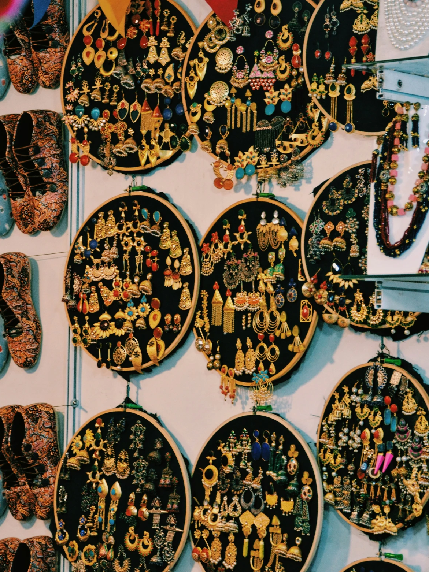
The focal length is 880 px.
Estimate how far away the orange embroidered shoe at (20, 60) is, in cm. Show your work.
Edge pixels: (14, 24), (28, 93)
Real size across the view ≈ 24.4 cm
Apparent size = √((28 - 14)² + (93 - 24)²) = 70 px
Distance = focal length × real size / apparent size = 880 × 24.4 / 70 = 306.7 cm
